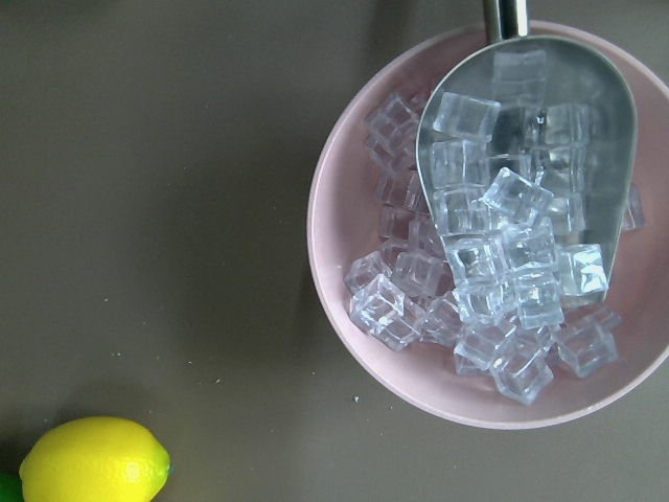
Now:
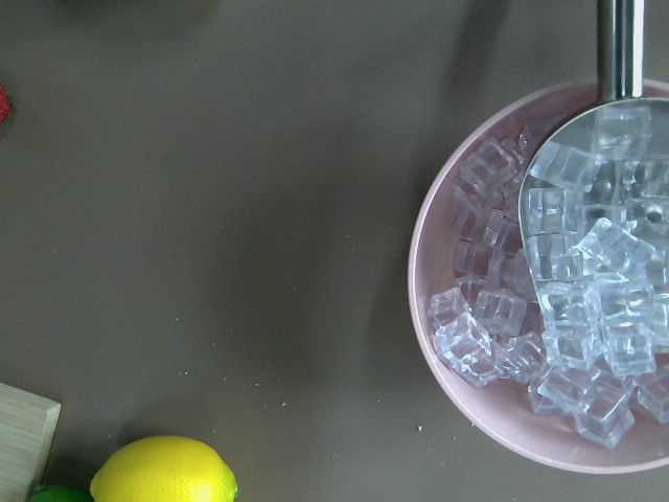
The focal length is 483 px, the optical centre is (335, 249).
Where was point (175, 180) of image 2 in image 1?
[96, 158]
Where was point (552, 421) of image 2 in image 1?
[475, 382]
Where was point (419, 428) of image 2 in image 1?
[355, 398]
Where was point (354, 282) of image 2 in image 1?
[283, 254]
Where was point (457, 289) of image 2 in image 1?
[376, 253]
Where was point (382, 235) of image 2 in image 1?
hidden
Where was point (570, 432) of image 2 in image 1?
[492, 391]
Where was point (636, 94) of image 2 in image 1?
[522, 34]
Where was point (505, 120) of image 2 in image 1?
[402, 73]
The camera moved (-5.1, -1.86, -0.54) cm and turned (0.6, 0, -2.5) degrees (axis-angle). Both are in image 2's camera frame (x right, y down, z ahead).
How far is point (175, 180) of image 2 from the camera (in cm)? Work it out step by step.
In image 1: (96, 158)
Lens distortion: small
Without the rotation = (96, 158) rotated by (-0.6, 0, 2.5) degrees = (101, 153)
Disparity in x = 101 - 175 = -74 px
Pixels from centre = 101 - 335 = -234 px
Depth = (focal length * move right - pixels from centre * move ahead) / disparity = (483 * (-5.1) - (-234) * (-0.54)) / (-74) = (-2463.3 - 126.36) / (-74) = -2589.66 / (-74) = 35.0 cm
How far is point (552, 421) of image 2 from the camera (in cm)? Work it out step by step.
In image 1: (475, 382)
Lens distortion: small
Without the rotation = (475, 382) rotated by (-0.6, 0, 2.5) degrees = (469, 393)
Disparity in x = 469 - 552 = -83 px
Pixels from centre = 469 - 335 = 134 px
Depth = (focal length * move right - pixels from centre * move ahead) / disparity = (483 * (-5.1) - 134 * (-0.54)) / (-83) = (-2463.3 - (-72.36)) / (-83) = -2390.94 / (-83) = 28.8 cm
